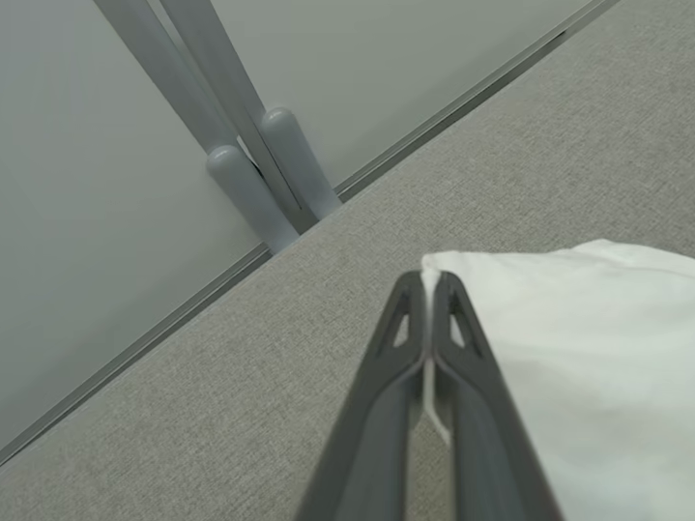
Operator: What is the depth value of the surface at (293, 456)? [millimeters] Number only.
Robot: 201
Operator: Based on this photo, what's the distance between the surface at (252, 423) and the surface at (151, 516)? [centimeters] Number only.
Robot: 5.4
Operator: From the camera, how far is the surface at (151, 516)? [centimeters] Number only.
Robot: 20.7
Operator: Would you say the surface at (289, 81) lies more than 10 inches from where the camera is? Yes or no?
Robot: Yes
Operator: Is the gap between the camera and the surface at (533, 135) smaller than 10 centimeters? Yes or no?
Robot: No
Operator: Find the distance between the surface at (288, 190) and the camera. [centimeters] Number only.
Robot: 58.0
